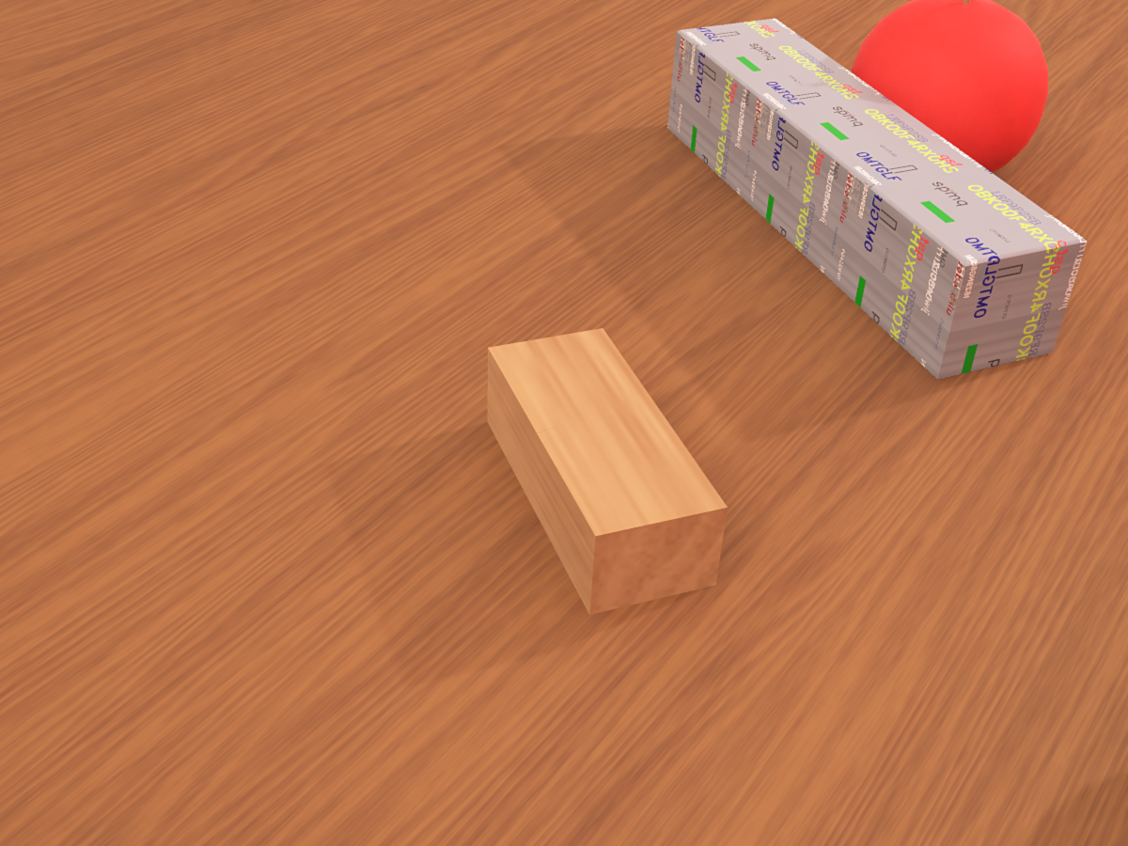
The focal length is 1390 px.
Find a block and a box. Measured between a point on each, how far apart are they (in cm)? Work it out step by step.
Block: pixel (603, 471), depth ≈ 33.3 cm
Box: pixel (875, 197), depth ≈ 42.2 cm
Difference in the image plane ≈ 11.7 cm
Depth difference = 42.2 − 33.3 = 8.9 cm
Straight-line distance = √(difference in the image plane² + depth difference²) = √(11.7² + 8.9²) = 14.7 cm
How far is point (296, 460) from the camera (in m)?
0.371
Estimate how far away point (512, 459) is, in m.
0.369
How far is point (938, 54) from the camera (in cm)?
47.3
